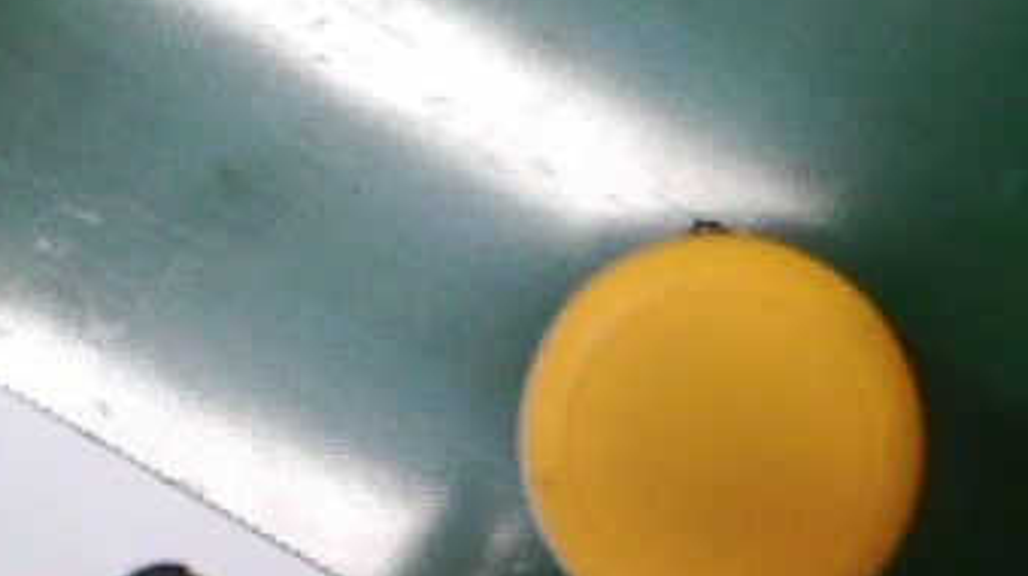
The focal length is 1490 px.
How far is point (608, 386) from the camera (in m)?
0.152
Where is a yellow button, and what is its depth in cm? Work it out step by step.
Location: (720, 413)
Edge pixels: (536, 503), (910, 379)
Size in pixels = sqrt((910 - 536)^2 + (503 - 379)^2) = 394 px
Actual size ≈ 4.1 cm
Distance from the camera = focal length * actual size / size in pixels = 1490 * 4.1 / 394 = 15.5 cm
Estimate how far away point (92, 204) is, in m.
0.220
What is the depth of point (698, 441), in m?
0.151
